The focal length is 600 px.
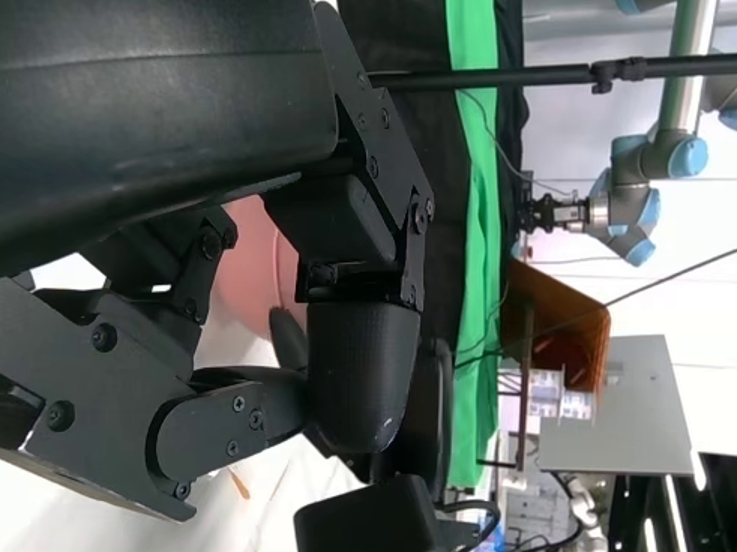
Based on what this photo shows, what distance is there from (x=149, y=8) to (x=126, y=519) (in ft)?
0.943

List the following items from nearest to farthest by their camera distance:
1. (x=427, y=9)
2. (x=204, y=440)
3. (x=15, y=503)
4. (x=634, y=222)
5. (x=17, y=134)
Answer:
(x=17, y=134) → (x=204, y=440) → (x=15, y=503) → (x=427, y=9) → (x=634, y=222)

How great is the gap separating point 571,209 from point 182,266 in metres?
1.356

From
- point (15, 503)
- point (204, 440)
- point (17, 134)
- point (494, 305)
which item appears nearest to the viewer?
point (17, 134)

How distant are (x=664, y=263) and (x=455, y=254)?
4.934 feet

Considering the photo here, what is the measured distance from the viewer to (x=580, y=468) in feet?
4.620

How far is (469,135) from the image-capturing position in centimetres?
91.2

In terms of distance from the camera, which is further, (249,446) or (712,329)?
(712,329)

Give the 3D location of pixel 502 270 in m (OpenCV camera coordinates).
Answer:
(0.277, -0.010, 1.250)

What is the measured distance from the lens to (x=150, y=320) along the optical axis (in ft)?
0.341

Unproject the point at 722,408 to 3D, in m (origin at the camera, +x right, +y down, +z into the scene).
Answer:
(1.397, 0.526, 2.349)

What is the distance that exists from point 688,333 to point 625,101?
36.77 inches

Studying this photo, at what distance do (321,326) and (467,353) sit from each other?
912mm

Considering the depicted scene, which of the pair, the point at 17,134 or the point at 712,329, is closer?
the point at 17,134

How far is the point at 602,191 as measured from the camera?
4.662 ft

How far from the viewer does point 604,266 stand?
2138mm

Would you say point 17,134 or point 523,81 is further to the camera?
point 523,81

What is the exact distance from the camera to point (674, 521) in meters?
4.528

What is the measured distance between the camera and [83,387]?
86 millimetres

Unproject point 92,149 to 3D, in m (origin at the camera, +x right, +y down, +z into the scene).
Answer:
(-0.028, -0.013, 0.061)

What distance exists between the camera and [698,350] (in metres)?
2.266

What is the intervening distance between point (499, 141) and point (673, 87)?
1.258ft

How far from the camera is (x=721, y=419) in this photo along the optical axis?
237.1 cm
